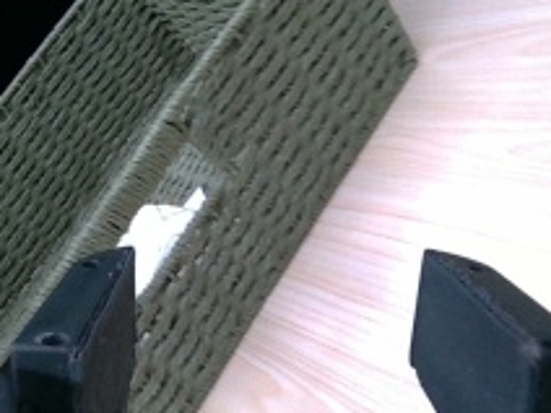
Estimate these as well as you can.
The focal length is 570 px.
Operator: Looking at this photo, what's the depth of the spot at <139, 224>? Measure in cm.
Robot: 39.1 centimeters
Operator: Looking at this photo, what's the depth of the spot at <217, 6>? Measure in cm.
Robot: 46.2 centimeters
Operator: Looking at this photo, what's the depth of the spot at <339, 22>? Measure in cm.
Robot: 33.0 centimeters
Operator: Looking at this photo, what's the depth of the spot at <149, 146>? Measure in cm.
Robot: 26.3 centimeters
